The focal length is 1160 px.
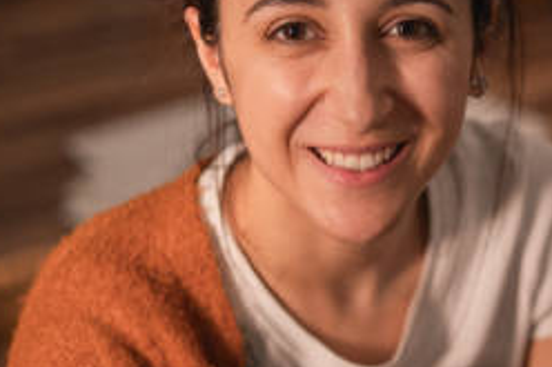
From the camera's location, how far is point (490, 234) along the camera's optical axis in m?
1.06

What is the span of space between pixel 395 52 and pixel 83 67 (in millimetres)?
2341

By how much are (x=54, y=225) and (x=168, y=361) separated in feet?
5.36

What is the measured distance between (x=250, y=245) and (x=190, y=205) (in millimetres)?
66

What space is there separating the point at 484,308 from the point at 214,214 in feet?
0.86

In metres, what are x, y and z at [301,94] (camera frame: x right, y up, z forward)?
(0.02, 0.07, 0.86)

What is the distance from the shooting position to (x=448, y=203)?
106cm

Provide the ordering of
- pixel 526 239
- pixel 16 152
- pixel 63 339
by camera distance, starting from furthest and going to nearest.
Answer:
pixel 16 152 → pixel 526 239 → pixel 63 339

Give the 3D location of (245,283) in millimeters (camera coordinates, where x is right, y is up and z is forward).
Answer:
(-24, -83, 973)

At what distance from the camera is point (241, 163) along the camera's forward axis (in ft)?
3.46

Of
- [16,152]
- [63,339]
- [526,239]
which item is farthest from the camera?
[16,152]

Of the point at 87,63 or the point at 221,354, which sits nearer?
the point at 221,354

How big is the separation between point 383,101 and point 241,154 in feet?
0.76

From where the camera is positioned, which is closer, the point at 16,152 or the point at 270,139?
the point at 270,139

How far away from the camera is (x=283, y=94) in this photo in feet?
2.85

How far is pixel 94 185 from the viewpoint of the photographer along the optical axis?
7.83 ft

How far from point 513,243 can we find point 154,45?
2.27 m

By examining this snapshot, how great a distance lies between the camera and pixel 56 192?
102 inches

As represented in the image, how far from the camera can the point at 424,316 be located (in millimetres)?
1038

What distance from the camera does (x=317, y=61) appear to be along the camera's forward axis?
0.85 m

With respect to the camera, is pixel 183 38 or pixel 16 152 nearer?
pixel 183 38

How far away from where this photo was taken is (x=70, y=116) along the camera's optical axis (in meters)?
2.88

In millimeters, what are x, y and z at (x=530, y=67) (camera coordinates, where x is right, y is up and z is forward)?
(684, 312, 3060)
